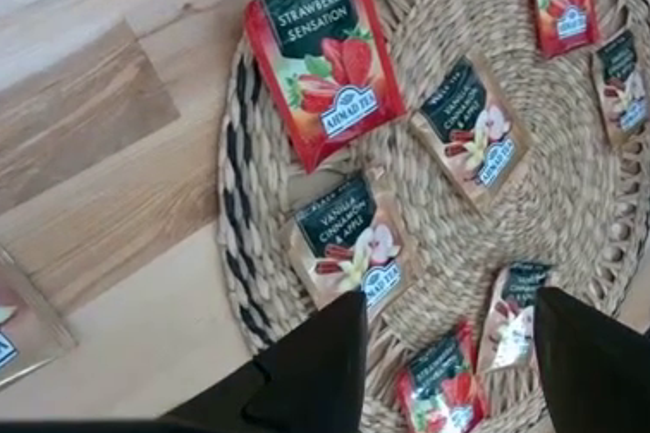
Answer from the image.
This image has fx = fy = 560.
What's the planar correction from the current tool axis to the red sachet seen at [315, 26]? Answer: left by 0.048 meters and up by 0.052 meters
What's the approach distance from the fingertips to the red sachet seen at [315, 26]? Answer: 0.153 meters
